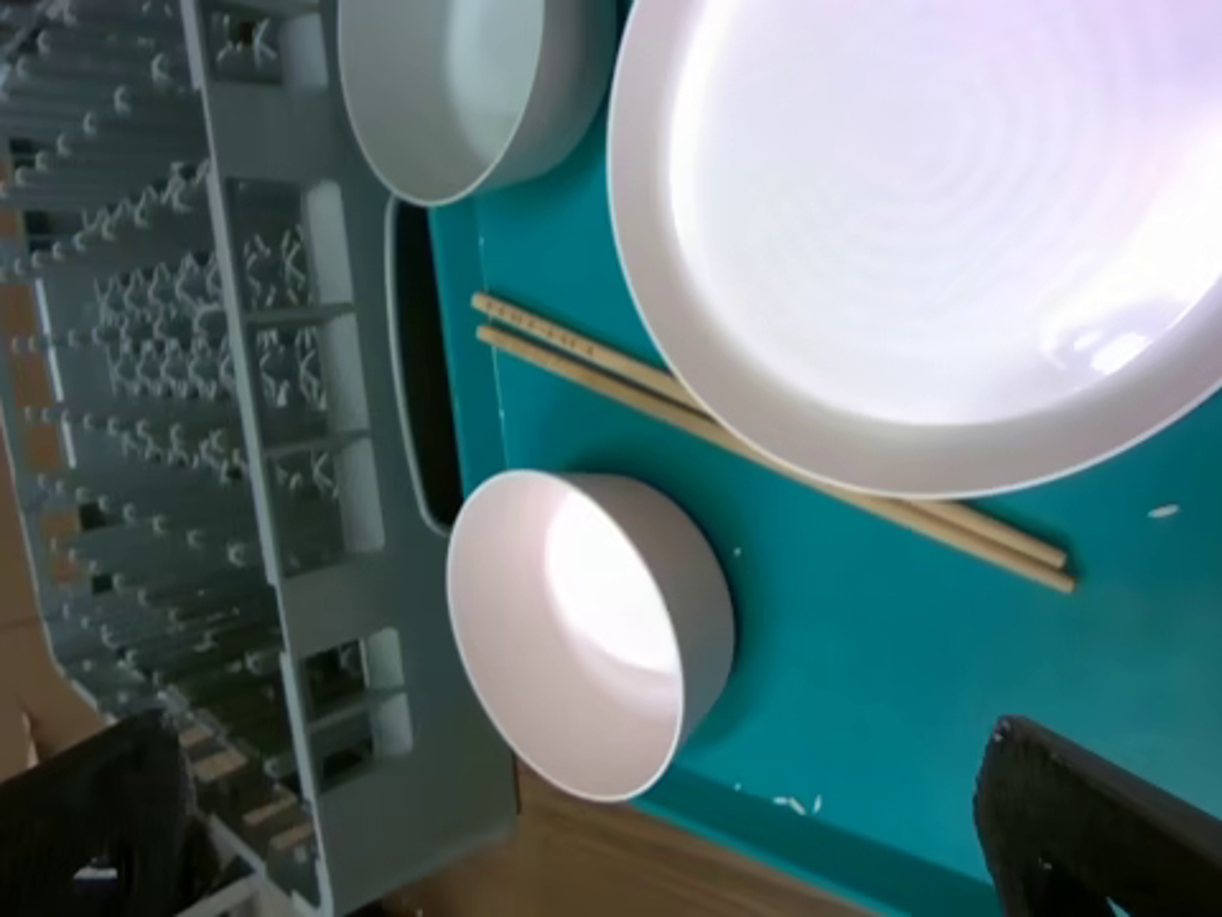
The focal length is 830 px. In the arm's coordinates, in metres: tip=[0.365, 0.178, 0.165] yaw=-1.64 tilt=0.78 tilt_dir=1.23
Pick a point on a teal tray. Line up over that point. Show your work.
Teal tray: pixel (1210, 666)
Where the gripper would land: (1004, 495)
Error right in the image ≈ 0.045 m
Error up in the image ≈ -0.037 m
Image right, in the arm's axes = (cos(yaw), sin(yaw)) = (cos(-1.64), sin(-1.64)) = (-0.069, -0.998)
Image up, in the arm's axes = (-sin(yaw), cos(yaw)) = (0.998, -0.069)
Move = error right × image right + error up × image up = 0.045 × (-0.069, -0.998) + (-0.037) × (0.998, -0.069) = (-0.040, -0.042) m
New position = tip + move = (0.365, 0.178) + (-0.040, -0.042) = (0.325, 0.136) m
Length of the move = √((-0.040)² + (-0.042)²) = 0.058 m
Lined up to begin with (within 0.02 m)? 0.058 ≥ 0.02, so no
